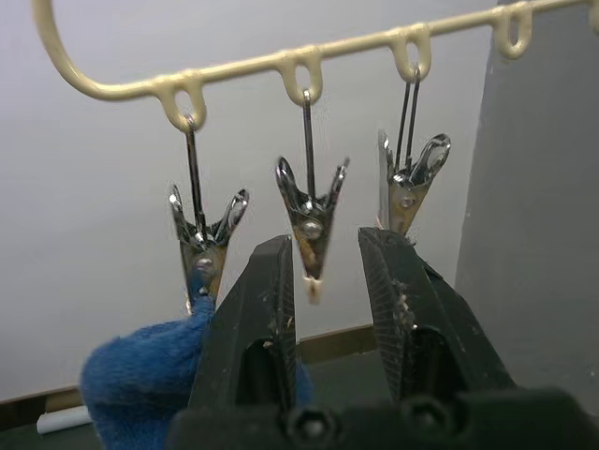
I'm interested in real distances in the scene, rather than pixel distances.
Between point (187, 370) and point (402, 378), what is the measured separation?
58 mm

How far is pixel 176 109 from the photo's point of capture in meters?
0.155

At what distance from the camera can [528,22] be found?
153mm

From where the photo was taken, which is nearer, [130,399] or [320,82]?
[130,399]

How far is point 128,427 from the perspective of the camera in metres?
0.109

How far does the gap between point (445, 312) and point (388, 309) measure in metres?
0.011

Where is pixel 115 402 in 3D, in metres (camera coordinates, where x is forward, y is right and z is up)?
(0.104, -0.052, -0.052)

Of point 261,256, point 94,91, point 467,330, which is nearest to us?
point 467,330

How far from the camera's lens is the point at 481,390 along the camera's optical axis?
0.054m

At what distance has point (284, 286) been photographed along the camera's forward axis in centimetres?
8.0

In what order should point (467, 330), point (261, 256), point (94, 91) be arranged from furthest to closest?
point (94, 91) > point (261, 256) > point (467, 330)

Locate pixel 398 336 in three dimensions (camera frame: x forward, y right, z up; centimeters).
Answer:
(6.8, 1.8, -2.1)

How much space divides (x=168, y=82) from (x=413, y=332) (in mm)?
130

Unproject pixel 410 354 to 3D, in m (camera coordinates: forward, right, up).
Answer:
(0.066, 0.020, -0.024)

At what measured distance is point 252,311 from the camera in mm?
72

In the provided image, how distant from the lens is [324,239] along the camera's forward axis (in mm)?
158

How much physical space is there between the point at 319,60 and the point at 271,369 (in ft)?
0.421

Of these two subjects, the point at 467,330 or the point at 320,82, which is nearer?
the point at 467,330

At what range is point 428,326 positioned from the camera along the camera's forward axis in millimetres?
65

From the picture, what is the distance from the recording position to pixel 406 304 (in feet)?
0.228

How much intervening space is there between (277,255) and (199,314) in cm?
3.5

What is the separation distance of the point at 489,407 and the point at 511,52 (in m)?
0.166

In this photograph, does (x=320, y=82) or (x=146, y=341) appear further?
(x=320, y=82)
